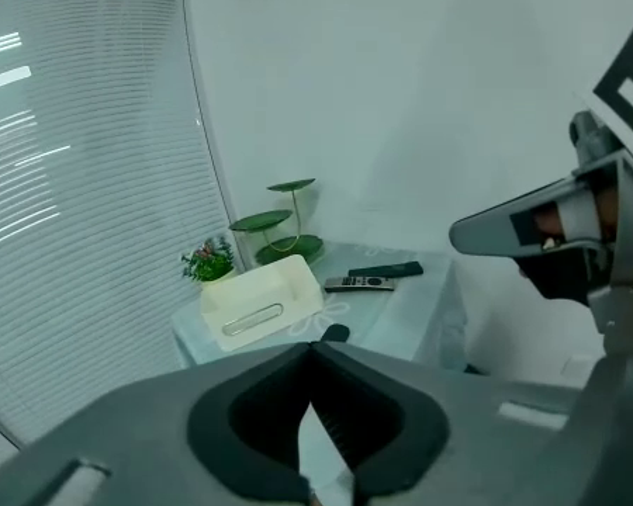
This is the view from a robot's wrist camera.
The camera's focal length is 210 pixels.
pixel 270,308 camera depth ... 42 cm
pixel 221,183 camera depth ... 66 cm
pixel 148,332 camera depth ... 54 cm
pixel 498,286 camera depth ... 51 cm
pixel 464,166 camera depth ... 46 cm
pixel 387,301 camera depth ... 46 cm
